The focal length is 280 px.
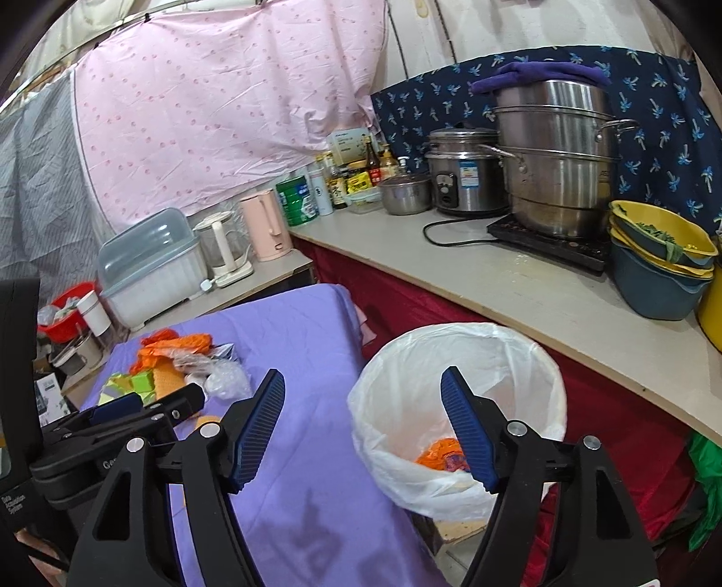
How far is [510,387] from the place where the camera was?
1.192 feet

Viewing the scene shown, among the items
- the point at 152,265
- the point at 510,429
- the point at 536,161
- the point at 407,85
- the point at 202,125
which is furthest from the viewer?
the point at 407,85

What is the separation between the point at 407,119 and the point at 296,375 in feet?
3.678

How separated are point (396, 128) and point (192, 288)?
1.073 meters

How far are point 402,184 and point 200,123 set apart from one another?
78.3 centimetres

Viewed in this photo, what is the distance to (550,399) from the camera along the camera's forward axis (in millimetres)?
255

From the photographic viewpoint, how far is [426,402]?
1.423 feet

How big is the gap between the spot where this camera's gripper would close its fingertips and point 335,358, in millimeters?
306

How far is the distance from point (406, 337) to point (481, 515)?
0.255 m

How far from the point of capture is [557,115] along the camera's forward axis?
30.9 centimetres

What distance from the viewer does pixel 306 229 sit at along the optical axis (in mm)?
967

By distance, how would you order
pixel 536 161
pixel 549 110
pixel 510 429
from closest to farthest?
pixel 510 429 → pixel 549 110 → pixel 536 161

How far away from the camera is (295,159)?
3.488ft

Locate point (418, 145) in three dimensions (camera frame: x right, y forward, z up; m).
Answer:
(0.241, 1.067, 0.690)

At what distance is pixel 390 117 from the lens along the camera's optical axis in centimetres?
107.5

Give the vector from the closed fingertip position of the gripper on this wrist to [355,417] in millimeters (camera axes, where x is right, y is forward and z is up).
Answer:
(-9, 158, -87)

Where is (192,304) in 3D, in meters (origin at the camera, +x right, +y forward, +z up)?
(-0.544, 0.779, 0.000)

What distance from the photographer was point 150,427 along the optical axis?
9.1 centimetres

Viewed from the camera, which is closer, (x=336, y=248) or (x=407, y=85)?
(x=336, y=248)

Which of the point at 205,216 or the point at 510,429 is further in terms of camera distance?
the point at 205,216

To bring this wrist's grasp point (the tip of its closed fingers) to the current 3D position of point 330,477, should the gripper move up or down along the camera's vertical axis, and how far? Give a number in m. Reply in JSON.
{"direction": "down", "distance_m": 0.153}

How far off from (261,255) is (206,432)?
0.954 meters

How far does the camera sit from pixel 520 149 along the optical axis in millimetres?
400

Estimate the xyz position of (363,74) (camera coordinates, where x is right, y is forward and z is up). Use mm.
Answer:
(-1, 958, 1045)

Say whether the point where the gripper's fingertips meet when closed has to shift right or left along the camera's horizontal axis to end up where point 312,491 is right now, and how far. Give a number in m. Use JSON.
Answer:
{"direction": "left", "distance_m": 0.055}

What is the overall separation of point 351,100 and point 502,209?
84.9 cm
